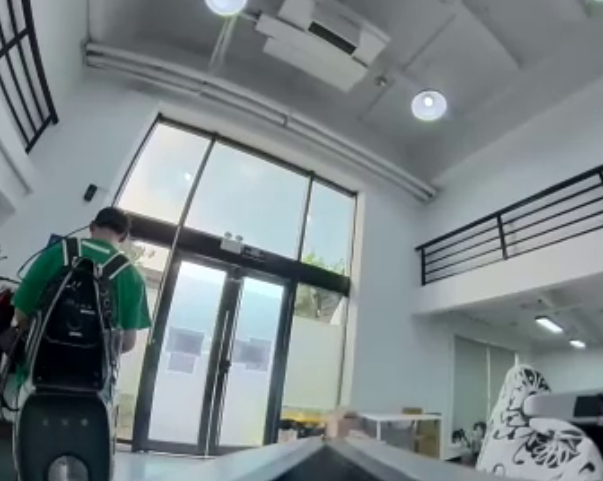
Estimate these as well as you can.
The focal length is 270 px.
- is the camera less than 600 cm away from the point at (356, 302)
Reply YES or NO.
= YES
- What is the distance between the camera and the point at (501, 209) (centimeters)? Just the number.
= 339.9
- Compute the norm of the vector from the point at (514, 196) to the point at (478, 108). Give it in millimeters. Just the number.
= 1960
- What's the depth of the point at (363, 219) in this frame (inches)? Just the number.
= 174.7
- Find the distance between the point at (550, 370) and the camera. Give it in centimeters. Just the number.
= 484.4
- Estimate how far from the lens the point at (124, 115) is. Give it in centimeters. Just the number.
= 333.2
